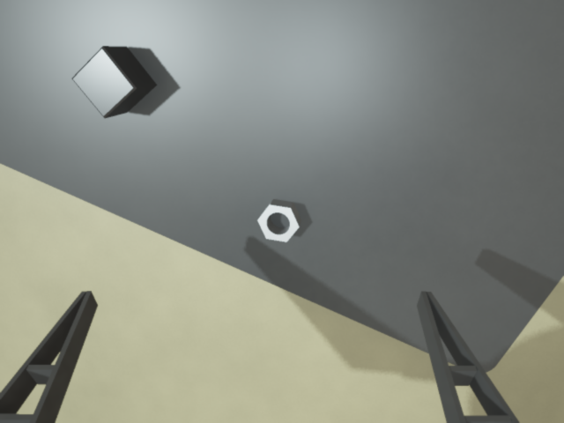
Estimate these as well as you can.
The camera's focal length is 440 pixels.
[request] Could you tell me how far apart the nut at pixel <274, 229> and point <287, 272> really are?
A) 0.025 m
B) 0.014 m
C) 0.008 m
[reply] A) 0.025 m
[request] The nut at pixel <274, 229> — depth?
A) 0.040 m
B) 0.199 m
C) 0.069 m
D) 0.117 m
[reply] B) 0.199 m
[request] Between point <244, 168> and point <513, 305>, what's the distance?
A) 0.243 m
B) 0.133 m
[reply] B) 0.133 m
